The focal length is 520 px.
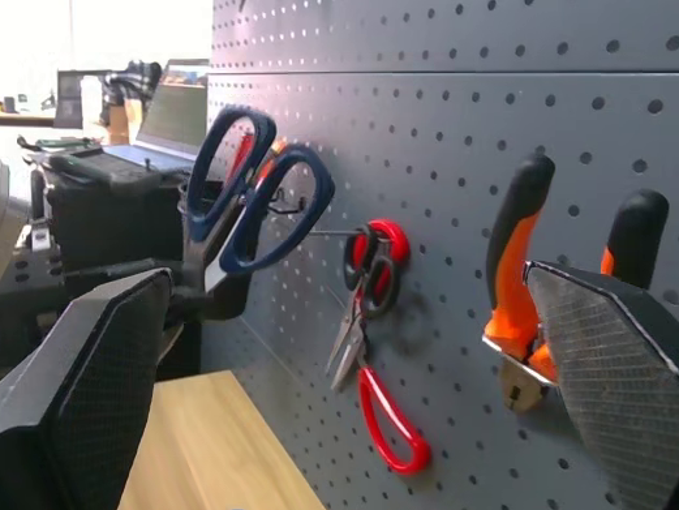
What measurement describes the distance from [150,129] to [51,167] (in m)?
0.36

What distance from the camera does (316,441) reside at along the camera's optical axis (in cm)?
48.7

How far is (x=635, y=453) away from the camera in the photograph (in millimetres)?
76

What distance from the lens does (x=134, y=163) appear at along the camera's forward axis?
88.0cm

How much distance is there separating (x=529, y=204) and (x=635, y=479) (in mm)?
120

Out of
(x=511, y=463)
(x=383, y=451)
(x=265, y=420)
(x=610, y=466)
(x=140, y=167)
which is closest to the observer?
(x=610, y=466)

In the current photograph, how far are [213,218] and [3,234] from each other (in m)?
0.10

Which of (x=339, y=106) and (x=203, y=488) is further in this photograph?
(x=203, y=488)

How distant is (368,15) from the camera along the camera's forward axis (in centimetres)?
36.4

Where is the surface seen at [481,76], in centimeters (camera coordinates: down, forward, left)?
(-9.6, 28.0, -7.6)

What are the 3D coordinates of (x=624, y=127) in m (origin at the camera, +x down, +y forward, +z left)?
(-0.053, 0.219, -0.118)

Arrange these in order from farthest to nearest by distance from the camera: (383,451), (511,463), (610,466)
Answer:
1. (383,451)
2. (511,463)
3. (610,466)

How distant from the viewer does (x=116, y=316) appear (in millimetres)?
77

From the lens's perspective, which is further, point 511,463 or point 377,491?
point 377,491

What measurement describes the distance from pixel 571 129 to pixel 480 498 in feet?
0.69

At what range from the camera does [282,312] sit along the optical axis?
20.96 inches

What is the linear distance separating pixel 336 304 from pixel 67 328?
0.36 m

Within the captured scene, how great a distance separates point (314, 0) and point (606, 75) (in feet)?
0.94

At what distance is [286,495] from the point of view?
19.79 inches

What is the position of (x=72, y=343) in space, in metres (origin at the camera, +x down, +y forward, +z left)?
(0.013, 0.070, 0.038)

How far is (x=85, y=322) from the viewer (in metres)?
0.07

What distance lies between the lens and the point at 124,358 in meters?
0.08
